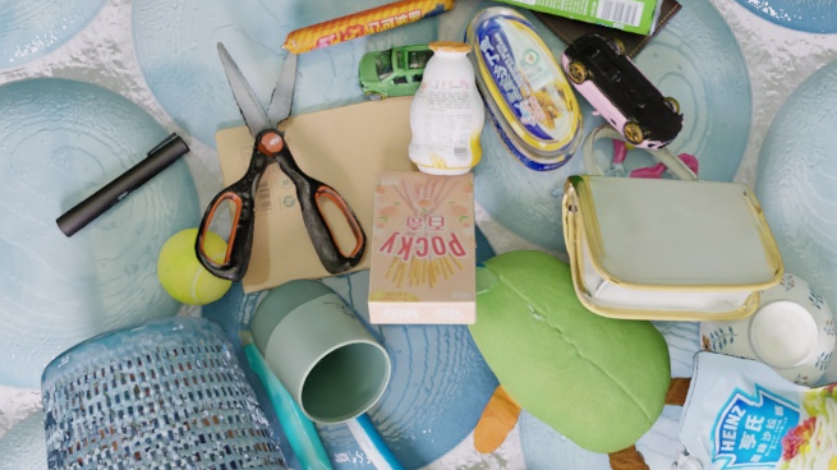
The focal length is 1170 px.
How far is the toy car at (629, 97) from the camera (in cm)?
99.7
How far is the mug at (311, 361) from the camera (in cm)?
97.2
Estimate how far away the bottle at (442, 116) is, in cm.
98.4
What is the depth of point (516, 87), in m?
0.990
